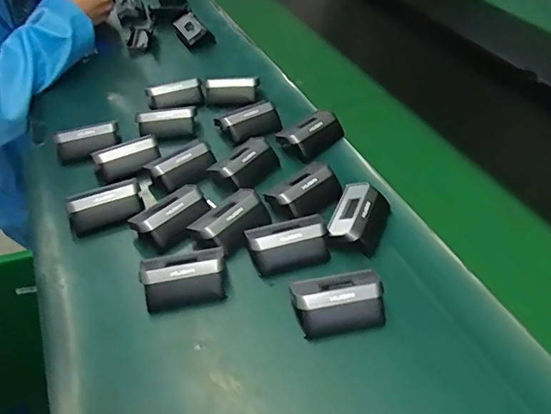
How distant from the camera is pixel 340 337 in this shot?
0.399 meters

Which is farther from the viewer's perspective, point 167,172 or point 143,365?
point 167,172

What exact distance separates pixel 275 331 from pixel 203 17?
656 mm

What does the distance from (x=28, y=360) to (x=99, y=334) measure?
1.555 ft

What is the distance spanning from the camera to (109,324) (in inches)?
16.43

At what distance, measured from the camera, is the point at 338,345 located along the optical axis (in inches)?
15.49

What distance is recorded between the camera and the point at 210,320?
0.411 meters

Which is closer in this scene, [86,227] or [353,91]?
[86,227]

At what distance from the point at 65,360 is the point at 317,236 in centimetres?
23.2

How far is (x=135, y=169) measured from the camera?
56.3cm

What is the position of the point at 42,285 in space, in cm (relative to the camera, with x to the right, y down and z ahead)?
(-20.4, 6.8, 43.1)

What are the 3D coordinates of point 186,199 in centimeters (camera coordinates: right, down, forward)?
(-8.8, -0.7, 48.6)

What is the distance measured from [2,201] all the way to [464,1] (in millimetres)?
1061

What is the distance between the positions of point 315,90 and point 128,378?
1.136 metres

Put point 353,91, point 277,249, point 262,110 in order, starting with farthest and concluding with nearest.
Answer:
point 353,91
point 262,110
point 277,249

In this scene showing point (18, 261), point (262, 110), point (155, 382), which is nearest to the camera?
point (155, 382)

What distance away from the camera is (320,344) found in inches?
15.53

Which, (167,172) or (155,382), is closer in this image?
(155,382)

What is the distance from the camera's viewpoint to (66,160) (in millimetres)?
582

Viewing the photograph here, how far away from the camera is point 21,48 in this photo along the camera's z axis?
2.220ft

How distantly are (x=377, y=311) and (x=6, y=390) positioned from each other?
2.243ft

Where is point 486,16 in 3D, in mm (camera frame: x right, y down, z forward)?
(461, -417, 1077)

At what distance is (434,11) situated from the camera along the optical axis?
49.08 inches
